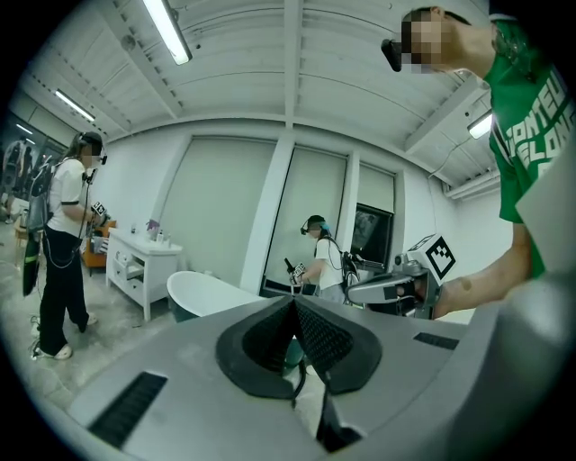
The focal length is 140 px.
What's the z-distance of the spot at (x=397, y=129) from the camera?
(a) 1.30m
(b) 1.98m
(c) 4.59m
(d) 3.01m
a
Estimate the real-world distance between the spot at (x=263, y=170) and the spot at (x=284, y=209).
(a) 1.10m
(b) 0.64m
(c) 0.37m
b
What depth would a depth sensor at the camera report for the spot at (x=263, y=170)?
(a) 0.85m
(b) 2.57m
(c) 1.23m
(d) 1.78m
d
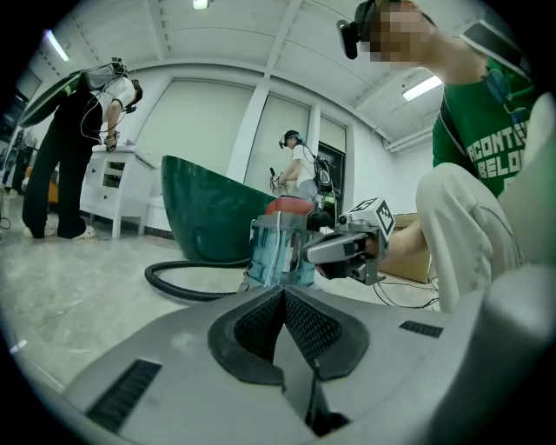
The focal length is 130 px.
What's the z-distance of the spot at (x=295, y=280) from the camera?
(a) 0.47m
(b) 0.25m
a
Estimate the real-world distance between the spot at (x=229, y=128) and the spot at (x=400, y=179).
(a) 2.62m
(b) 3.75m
b
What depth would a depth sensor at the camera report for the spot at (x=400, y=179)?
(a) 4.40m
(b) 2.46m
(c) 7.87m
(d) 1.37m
b
